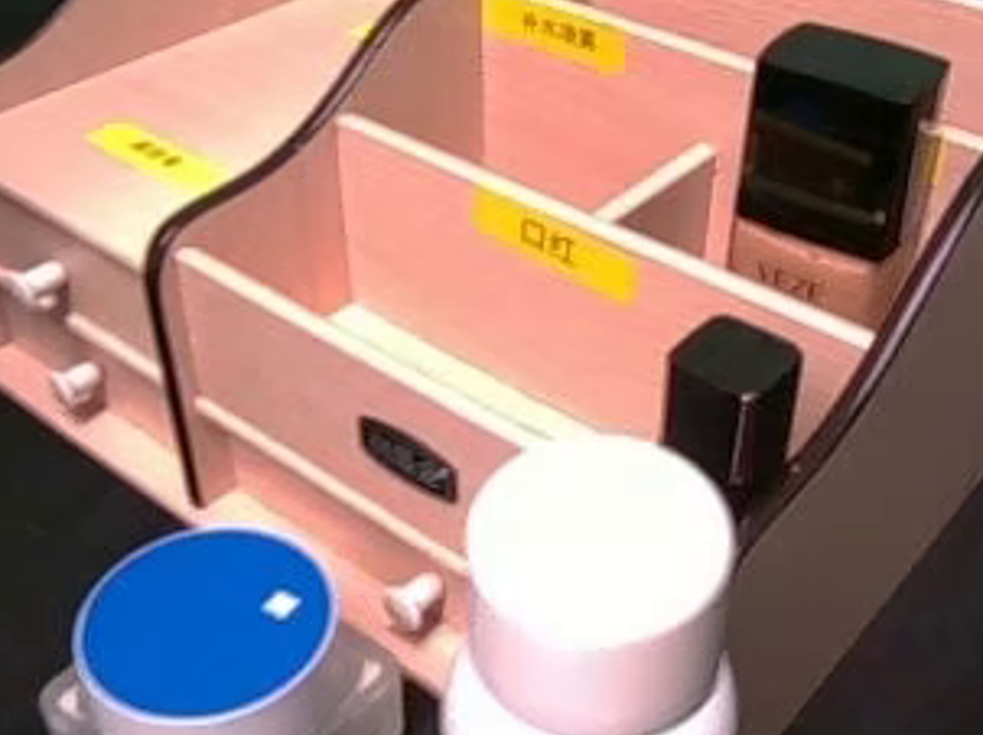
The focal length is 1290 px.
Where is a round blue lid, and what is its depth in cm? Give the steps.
Location: (206, 619)
Edges: (76, 624), (333, 624)
Size in the image = 333 - 76 = 257 px
True size ≈ 5.3 cm
Depth = focal length · true size / size in the image = 1290 · 5.3 / 257 = 26.6 cm
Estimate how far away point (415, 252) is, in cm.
34.1
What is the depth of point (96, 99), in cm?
38.6
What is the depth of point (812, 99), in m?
0.27
